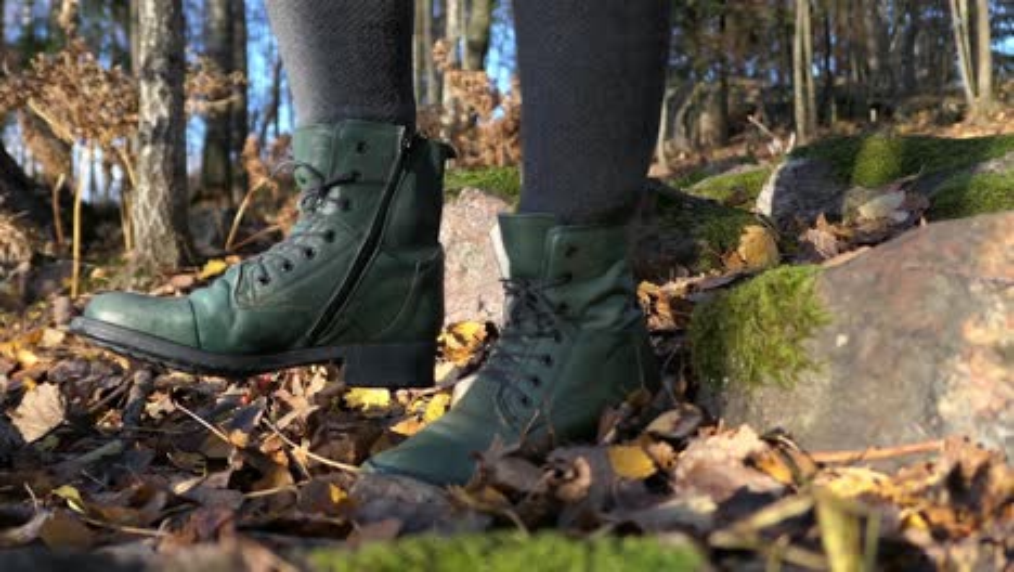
viewer distance to the boot sole (cm) = 122
depth to the boot zipper (cm) = 123
the green leather boot @ <315, 274> camera distance (cm) = 123
Distance (the boot zipper @ <369, 241>, the green leather boot @ <315, 274>) (cm) = 5
3D distance between the boot's toe cap @ <146, 315> and the boot sole @ <265, 362> (cm) = 10
the spot at <794, 430> range from camera (cm) = 108
deeper of the spot at <937, 349> and the spot at <382, 302> = spot at <382, 302>
